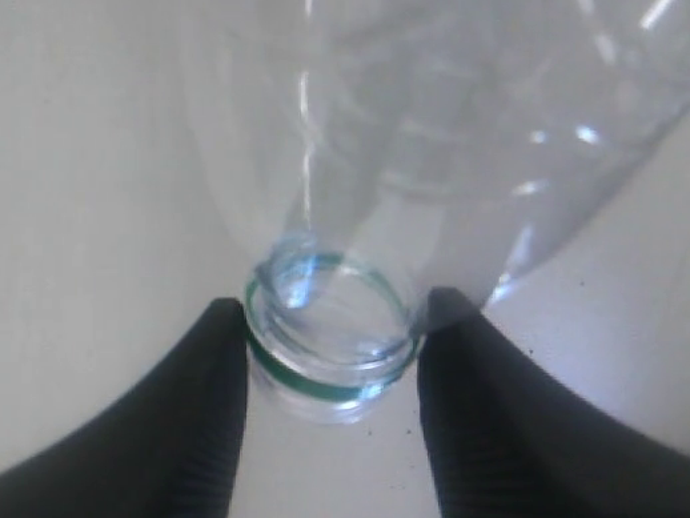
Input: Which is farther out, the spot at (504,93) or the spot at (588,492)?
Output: the spot at (504,93)
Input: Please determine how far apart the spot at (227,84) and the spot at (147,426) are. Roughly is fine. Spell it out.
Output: seventy-seven millimetres
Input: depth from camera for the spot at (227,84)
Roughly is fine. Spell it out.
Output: one hundred thirty-four millimetres
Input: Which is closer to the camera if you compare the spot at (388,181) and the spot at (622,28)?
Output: the spot at (622,28)
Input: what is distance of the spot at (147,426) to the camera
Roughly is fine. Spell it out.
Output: eighty-two millimetres
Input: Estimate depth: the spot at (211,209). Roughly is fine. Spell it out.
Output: one hundred forty-eight millimetres
